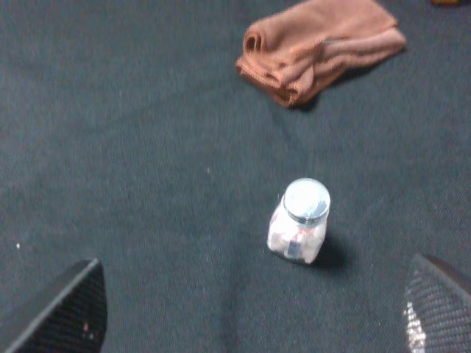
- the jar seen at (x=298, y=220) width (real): 3.9 centimeters
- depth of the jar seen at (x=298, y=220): 30.1 centimeters
